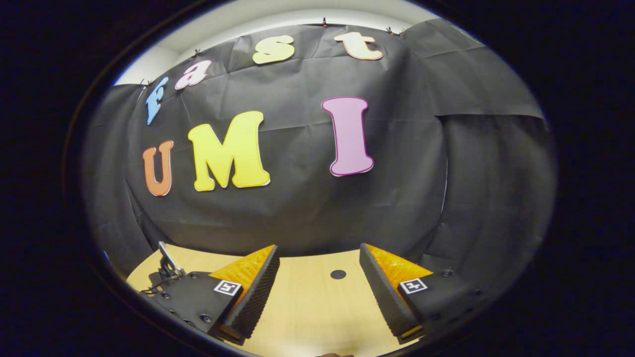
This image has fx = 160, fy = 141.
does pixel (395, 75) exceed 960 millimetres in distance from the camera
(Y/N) N.
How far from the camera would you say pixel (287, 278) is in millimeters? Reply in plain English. 491 millimetres.
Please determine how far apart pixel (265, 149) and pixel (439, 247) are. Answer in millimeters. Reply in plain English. Around 1049 millimetres.
